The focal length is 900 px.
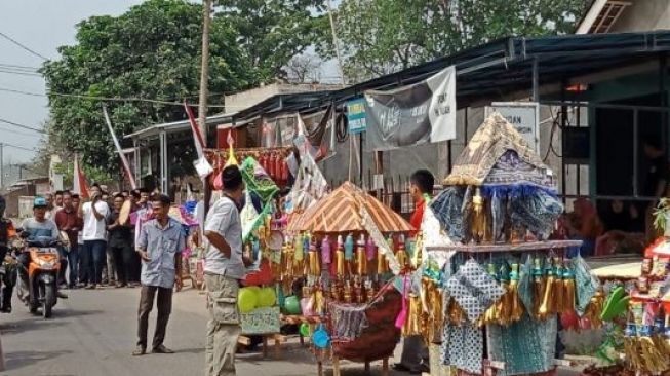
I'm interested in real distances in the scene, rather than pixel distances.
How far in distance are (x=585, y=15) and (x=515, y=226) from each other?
895cm

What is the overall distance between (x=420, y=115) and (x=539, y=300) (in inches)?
169

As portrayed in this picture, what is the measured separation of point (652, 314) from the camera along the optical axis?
626 cm

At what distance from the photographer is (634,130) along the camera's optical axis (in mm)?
11477

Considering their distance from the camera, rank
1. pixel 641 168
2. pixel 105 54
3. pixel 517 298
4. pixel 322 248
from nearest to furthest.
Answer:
pixel 517 298, pixel 322 248, pixel 641 168, pixel 105 54

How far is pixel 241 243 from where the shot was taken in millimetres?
7816

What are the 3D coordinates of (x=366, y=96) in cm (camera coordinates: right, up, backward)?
(39, 112, -1095)

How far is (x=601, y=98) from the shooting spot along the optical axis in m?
12.8

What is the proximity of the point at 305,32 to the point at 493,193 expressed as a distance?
125ft

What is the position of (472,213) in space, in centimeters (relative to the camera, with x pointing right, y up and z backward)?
(88, -16, -574)

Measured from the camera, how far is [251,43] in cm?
4422

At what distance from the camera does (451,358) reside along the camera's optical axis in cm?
596

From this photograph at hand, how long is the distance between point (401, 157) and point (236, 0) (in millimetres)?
25611

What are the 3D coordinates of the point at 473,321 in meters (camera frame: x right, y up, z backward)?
(0.88, -0.84, -5.67)

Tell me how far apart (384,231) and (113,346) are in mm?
4470

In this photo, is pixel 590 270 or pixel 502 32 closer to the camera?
pixel 590 270

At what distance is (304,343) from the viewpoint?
10.3 m

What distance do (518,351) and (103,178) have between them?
110ft

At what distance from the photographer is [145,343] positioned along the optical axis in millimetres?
10000

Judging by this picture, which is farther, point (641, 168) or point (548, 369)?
point (641, 168)

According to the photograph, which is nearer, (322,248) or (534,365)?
(534,365)

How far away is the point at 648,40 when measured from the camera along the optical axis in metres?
8.90

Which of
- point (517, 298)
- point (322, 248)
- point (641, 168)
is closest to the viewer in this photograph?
point (517, 298)
